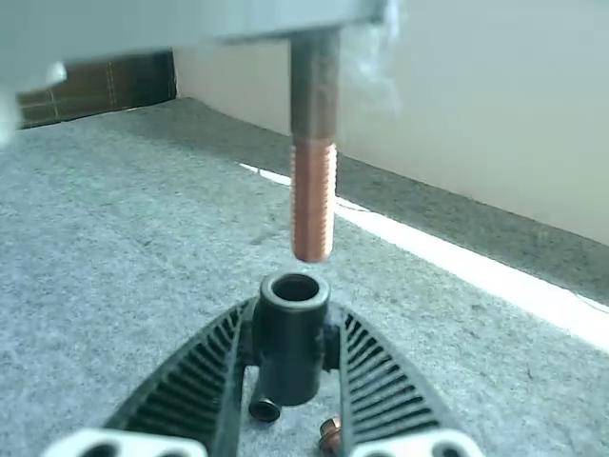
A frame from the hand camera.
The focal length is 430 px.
the black sleeve at (293, 328) estimated length = 4 cm
the black sleeve at (293, 328)_width = 2 cm
the black sleeve at (293, 328) camera depth = 11 cm
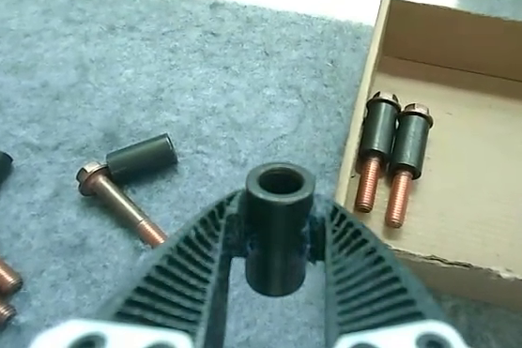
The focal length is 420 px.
the sleeve at (276, 225) estimated length = 4 cm
the cardboard box at (477, 48) camera depth = 27 cm
